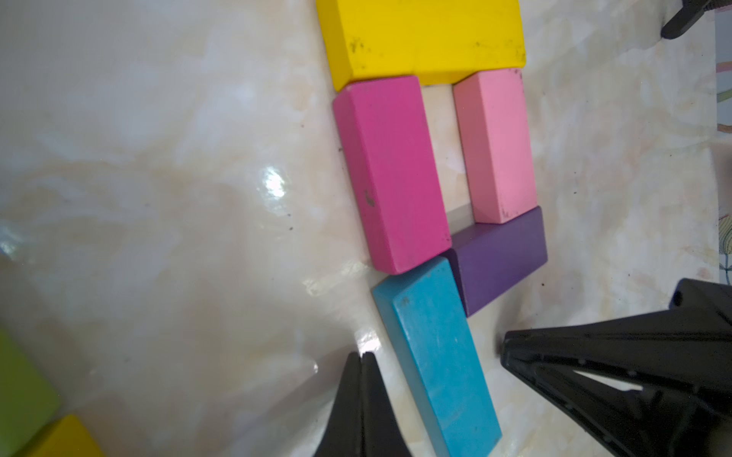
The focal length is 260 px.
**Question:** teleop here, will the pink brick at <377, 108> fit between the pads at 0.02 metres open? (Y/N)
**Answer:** N.

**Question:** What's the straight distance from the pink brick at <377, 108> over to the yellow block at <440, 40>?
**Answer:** 0.037 metres.

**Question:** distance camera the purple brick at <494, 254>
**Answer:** 0.109 metres.

